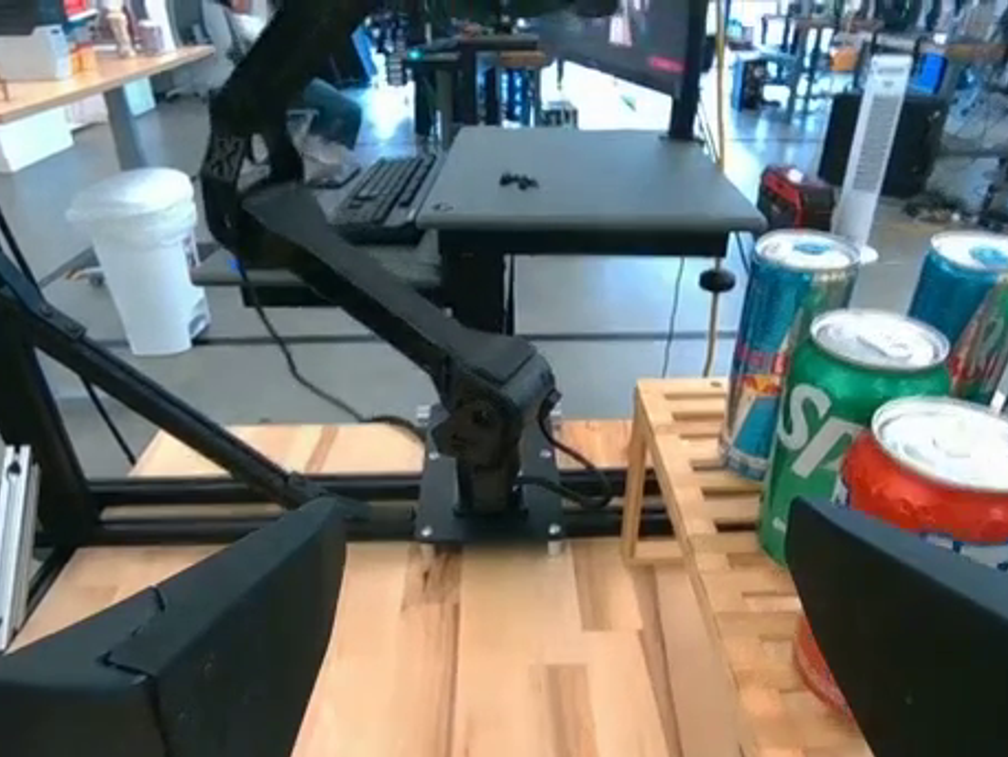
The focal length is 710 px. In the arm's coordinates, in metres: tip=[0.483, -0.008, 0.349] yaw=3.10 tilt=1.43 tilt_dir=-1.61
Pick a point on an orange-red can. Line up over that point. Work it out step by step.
Orange-red can: at (945, 469)
Spot straight below the gripper: below the picture
Gap right in the picture ~ 0.127 m
Gap up in the picture ~ 0.097 m
Picture right, in the arm's axes = (cos(yaw), sin(yaw)) = (cos(3.10), sin(3.10)) = (-0.999, 0.042)
Picture up, in the arm's axes = (-sin(yaw), cos(yaw)) = (-0.042, -0.999)
Move = gap right * picture right + gap up * picture up = 0.127 * (-0.999, 0.042) + 0.097 * (-0.042, -0.999) = (-0.131, -0.092) m
Target = tip + move = (0.483, -0.008) + (-0.131, -0.092) = (0.352, -0.100) m
Length of the move = sqrt((-0.131)**2 + (-0.092)**2) = 0.160 m
Lined up before moving (within 0.02 m)? 0.160 >= 0.02, so no
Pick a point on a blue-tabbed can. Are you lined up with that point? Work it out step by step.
Blue-tabbed can: at (980, 278)
Spot straight below the gripper: below the picture
Gap right in the picture ~ 0.216 m
Gap up in the picture ~ 0.238 m
Picture right, in the arm's axes = (cos(yaw), sin(yaw)) = (cos(3.10), sin(3.10)) = (-0.999, 0.042)
Picture up, in the arm's axes = (-sin(yaw), cos(yaw)) = (-0.042, -0.999)
Move = gap right * picture right + gap up * picture up = 0.216 * (-0.999, 0.042) + 0.238 * (-0.042, -0.999) = (-0.226, -0.229) m
Target = tip + move = (0.483, -0.008) + (-0.226, -0.229) = (0.257, -0.237) m
Length of the move = sqrt((-0.226)**2 + (-0.229)**2) = 0.322 m
Lined up (within 0.02 m)? 0.322 >= 0.02, so no
